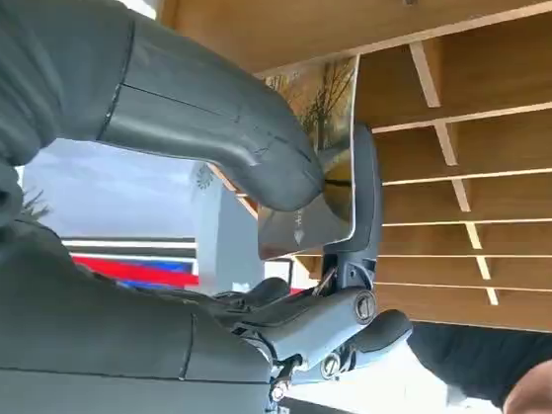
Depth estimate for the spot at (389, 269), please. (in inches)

9.3 in

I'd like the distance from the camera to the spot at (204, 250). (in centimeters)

133.6 cm

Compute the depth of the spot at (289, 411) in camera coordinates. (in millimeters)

4658 mm

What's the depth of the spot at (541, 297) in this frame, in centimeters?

21.2 cm

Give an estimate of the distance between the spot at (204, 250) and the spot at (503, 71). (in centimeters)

126.6 cm

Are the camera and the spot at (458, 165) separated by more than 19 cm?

no

